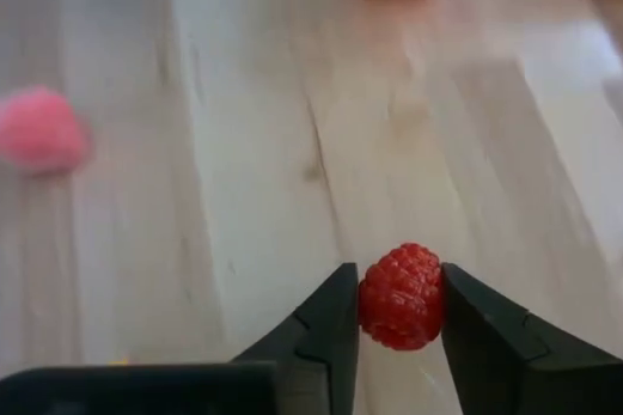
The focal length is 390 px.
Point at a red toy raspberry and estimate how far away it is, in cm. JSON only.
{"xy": [399, 288], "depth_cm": 9.7}
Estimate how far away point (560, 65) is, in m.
0.16
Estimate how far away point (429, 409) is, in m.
0.12
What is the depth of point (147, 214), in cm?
13.8
